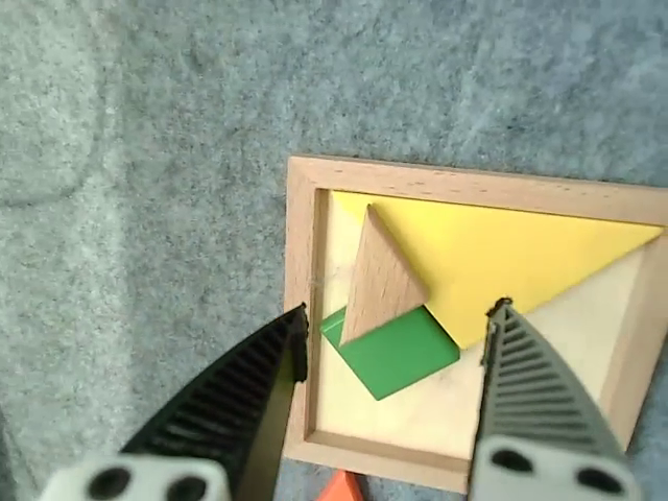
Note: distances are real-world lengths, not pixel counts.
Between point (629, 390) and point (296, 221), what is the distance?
0.392ft

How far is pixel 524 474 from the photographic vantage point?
71mm

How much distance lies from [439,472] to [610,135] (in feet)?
0.428

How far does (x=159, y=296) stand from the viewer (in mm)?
186

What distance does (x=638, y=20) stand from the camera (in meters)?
0.123

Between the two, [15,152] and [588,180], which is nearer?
[588,180]

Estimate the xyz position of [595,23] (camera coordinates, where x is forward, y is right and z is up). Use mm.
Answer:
(125, 70, 61)

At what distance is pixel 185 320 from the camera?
0.613 feet

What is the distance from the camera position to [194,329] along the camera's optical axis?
18.7 centimetres

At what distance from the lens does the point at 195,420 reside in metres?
0.087

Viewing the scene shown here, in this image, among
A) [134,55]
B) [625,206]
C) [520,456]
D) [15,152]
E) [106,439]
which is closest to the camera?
[520,456]

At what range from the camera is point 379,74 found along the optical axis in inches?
5.55

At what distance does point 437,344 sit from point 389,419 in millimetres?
42

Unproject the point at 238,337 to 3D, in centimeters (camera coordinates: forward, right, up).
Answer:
(18.5, -3.7, -3.4)

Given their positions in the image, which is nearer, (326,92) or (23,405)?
(326,92)

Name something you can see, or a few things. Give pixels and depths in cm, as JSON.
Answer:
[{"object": "green square", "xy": [397, 354], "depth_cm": 16.2}, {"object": "large yellow triangle", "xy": [511, 252], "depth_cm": 14.2}, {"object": "tan wooden triangle", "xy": [381, 283], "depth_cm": 15.3}]

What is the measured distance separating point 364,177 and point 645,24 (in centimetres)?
8.4

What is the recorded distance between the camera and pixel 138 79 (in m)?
0.157
